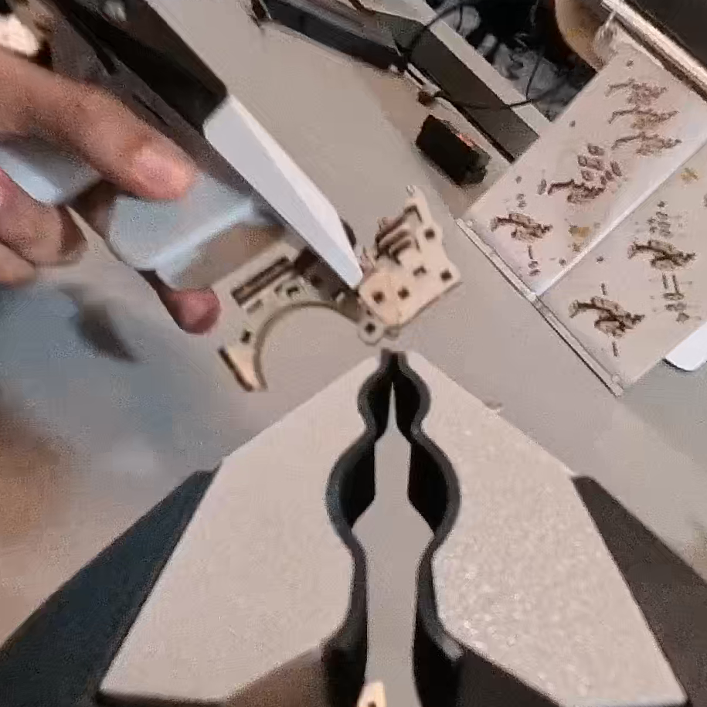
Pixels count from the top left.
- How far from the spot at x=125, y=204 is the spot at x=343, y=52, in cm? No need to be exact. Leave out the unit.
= 46
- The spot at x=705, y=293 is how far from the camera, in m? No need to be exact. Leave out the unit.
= 0.39
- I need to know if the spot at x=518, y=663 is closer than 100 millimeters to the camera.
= Yes
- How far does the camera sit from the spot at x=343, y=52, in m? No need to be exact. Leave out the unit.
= 0.60
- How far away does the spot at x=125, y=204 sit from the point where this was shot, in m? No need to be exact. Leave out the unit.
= 0.20
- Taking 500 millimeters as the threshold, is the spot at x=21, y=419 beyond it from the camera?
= No
